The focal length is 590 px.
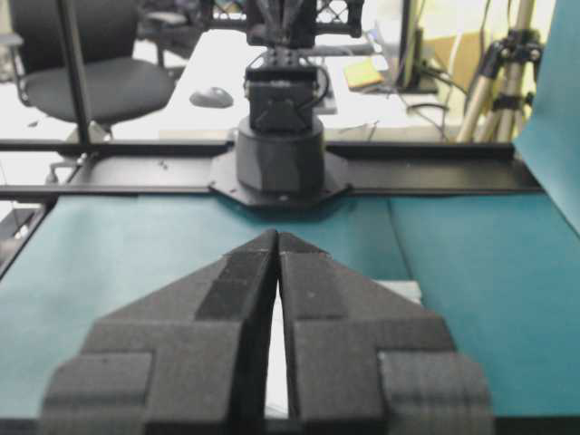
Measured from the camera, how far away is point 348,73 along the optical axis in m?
1.29

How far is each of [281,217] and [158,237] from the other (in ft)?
0.52

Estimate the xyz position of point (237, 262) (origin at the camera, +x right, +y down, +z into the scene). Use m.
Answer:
(-0.010, 0.008, 0.123)

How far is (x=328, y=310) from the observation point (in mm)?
92

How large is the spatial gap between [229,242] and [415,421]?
63.6 cm

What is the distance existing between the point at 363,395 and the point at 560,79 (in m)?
0.79

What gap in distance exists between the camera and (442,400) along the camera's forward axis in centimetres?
7.7

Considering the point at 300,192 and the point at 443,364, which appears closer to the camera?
the point at 443,364

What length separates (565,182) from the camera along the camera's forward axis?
75.9 centimetres

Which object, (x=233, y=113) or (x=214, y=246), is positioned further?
(x=233, y=113)

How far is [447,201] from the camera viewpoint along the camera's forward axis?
802mm

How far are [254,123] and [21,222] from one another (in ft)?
1.09

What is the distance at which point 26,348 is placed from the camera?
1.802ft

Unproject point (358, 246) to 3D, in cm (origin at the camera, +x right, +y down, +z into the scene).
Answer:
(8.6, 2.4, 70.3)

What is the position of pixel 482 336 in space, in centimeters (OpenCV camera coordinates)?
(19.0, 10.7, 57.1)

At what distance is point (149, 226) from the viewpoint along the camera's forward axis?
2.415 ft

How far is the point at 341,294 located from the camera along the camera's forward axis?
0.10 meters

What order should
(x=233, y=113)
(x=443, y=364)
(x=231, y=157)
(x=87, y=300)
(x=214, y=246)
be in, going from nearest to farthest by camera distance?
(x=443, y=364) → (x=87, y=300) → (x=214, y=246) → (x=231, y=157) → (x=233, y=113)

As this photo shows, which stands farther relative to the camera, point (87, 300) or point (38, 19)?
point (38, 19)

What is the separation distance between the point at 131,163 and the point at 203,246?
0.26 metres

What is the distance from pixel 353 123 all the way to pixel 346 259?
0.46 m

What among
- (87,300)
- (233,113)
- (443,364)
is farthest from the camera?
(233,113)

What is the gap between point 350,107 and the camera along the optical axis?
3.759 feet
